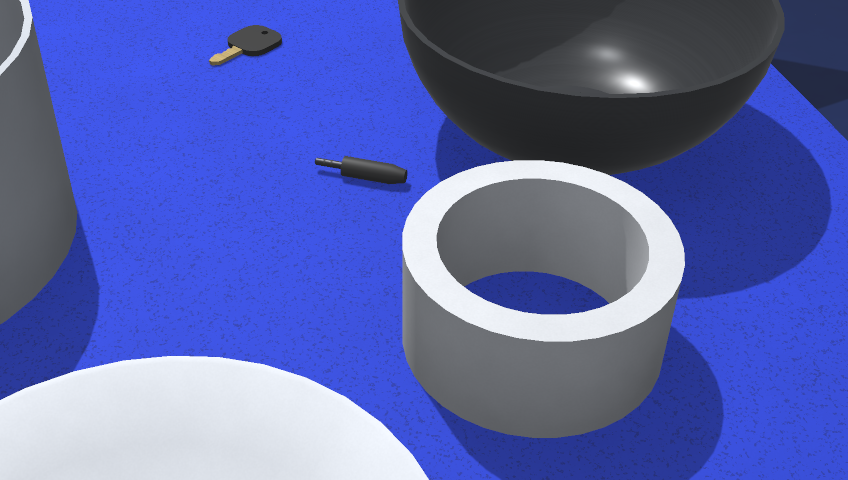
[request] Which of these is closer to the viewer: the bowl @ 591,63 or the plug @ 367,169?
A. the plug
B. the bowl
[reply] A.
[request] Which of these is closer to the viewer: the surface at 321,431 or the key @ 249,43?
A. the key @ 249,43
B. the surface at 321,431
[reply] B.
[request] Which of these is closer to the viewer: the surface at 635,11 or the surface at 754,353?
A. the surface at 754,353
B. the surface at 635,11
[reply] A.
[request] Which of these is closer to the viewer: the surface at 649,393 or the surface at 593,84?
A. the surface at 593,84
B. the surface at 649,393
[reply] B.
